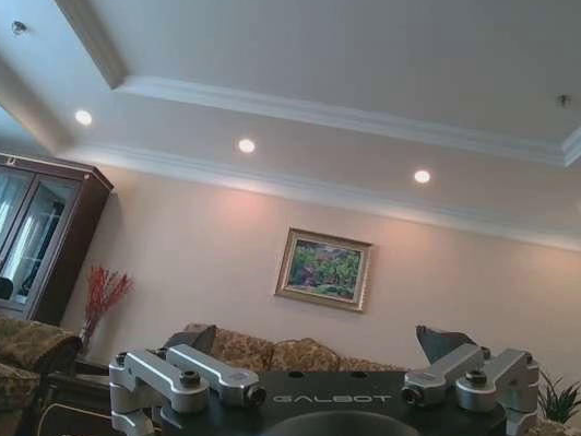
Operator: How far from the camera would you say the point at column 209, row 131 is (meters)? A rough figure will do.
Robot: 3.7
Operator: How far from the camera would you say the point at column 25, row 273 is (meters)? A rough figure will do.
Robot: 3.5
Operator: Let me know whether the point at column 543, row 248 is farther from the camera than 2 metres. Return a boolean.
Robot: true
